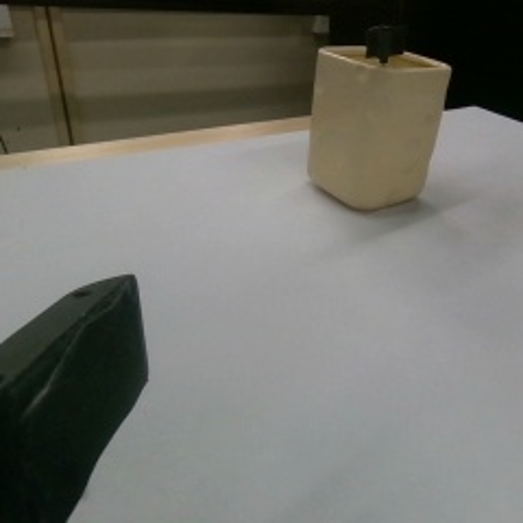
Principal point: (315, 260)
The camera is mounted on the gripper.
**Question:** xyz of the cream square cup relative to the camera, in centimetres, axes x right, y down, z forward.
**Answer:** (4.1, -10.7, 32.0)

